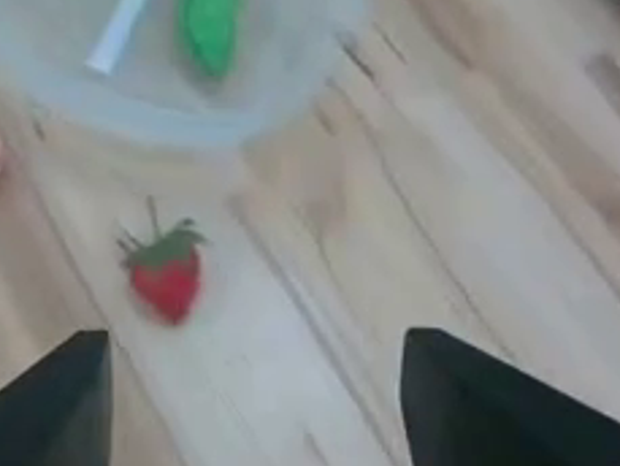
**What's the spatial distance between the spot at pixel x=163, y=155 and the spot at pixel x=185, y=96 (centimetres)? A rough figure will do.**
I get 3 cm.

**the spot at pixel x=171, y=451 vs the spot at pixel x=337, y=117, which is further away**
the spot at pixel x=337, y=117

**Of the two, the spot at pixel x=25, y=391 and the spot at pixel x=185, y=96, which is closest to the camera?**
The spot at pixel x=25, y=391, I think.

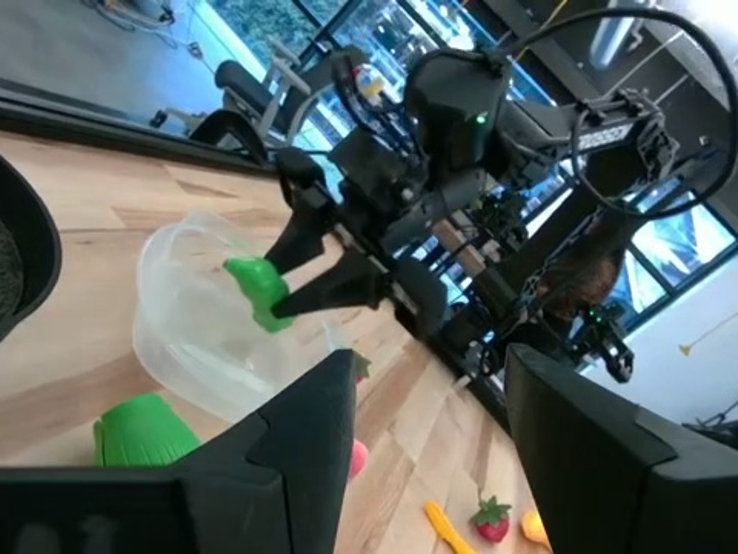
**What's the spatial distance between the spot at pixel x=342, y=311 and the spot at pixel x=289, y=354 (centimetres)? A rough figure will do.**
I get 17 cm.

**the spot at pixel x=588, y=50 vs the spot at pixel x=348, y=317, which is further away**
the spot at pixel x=588, y=50

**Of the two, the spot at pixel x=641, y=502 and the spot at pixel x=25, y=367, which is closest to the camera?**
The spot at pixel x=641, y=502, I think.

